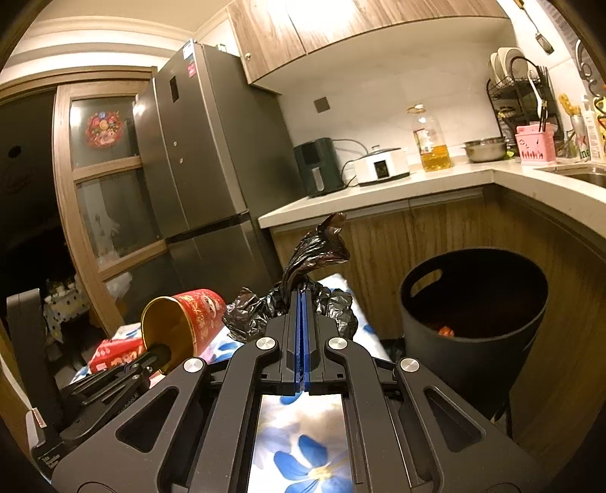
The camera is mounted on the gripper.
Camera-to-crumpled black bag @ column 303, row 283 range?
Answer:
Maybe 0.143 metres.
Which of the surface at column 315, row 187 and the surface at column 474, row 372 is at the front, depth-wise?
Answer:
The surface at column 474, row 372 is nearer the lens.
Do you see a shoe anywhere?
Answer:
no
